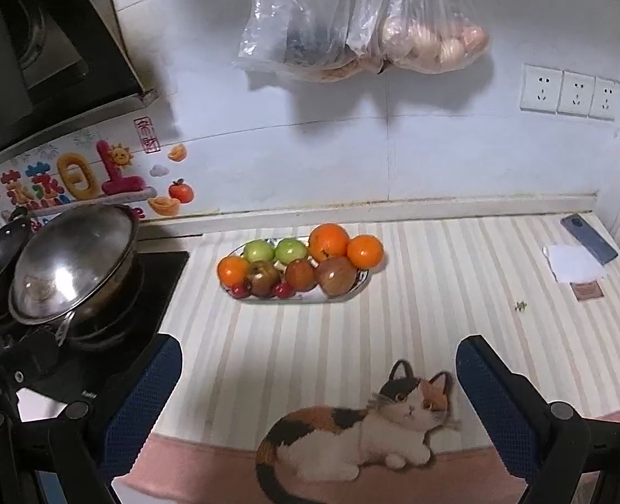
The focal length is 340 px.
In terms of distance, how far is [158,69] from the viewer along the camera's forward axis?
503 millimetres

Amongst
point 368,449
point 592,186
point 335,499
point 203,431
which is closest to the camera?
point 335,499

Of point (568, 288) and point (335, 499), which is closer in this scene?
point (335, 499)

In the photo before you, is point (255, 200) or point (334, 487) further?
point (255, 200)

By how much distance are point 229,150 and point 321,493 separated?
1.953 ft

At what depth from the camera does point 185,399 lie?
18.54 inches

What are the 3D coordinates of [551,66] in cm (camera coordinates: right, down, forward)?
(44.2, -33.7, 43.3)

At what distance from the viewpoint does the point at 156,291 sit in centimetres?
64.2

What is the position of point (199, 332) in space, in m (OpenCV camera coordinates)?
(-0.196, 0.142, 0.565)

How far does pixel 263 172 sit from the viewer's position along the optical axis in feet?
2.155

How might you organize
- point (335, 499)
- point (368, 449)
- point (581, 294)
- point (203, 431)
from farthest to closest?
point (581, 294), point (203, 431), point (368, 449), point (335, 499)

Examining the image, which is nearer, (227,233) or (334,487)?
(334,487)

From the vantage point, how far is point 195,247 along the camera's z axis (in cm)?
73.3

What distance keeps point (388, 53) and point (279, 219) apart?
418mm

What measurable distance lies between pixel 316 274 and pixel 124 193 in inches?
19.81

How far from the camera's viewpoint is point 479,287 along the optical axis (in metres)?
0.544

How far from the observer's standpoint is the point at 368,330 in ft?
1.722

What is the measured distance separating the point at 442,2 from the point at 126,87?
19.65 inches

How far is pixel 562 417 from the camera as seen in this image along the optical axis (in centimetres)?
6.2

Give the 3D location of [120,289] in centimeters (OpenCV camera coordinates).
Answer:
(-33.2, 6.8, 52.8)

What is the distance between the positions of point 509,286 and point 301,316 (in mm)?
376

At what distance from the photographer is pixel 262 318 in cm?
57.0

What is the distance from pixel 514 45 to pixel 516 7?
0.238 ft
